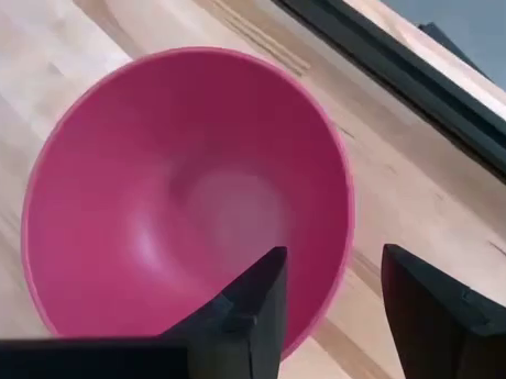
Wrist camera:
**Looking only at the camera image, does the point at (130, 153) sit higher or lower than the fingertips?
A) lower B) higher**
B

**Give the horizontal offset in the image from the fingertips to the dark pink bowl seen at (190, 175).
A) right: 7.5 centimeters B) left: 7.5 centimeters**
B

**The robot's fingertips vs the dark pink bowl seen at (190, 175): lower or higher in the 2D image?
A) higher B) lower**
B

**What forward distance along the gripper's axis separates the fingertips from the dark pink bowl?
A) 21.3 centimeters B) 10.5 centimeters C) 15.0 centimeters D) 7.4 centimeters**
B

